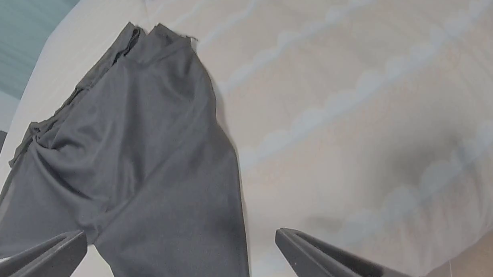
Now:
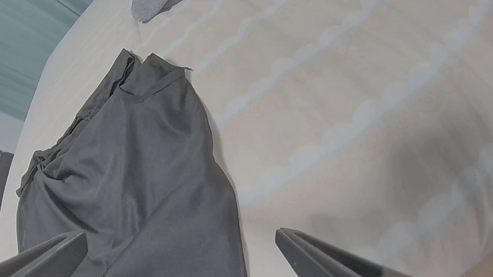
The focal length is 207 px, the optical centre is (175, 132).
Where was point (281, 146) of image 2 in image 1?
[285, 109]
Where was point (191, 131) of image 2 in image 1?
[195, 96]
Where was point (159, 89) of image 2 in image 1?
[164, 56]
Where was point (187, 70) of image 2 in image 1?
[194, 40]
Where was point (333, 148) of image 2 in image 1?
[336, 113]
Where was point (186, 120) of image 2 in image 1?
[190, 85]
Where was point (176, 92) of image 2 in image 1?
[181, 59]
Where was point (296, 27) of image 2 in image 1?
[303, 4]
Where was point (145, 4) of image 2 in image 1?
out of view
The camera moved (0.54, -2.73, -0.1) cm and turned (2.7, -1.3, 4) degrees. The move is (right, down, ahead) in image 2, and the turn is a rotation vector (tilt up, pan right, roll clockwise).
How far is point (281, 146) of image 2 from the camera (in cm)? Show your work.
Match in image 1: (285, 109)
Lens distortion: too large to triangulate
Estimated depth: about 14.8 cm
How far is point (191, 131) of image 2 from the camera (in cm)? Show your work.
Match in image 1: (195, 96)
Lens distortion: small
Corrected for the turn = (195, 96) rotated by (-2.7, 1.3, -4) degrees = (197, 104)
Shift in y = 104 - 131 = -27 px
Pixels from centre = 104 - 132 = -28 px
Depth = (focal length * move down - pixels from centre * move ahead) / shift = (207 * (-2.73) - (-28) * (-0.1)) / (-27) = (-565.11 - 2.8) / (-27) = -567.91 / (-27) = 21.0 cm
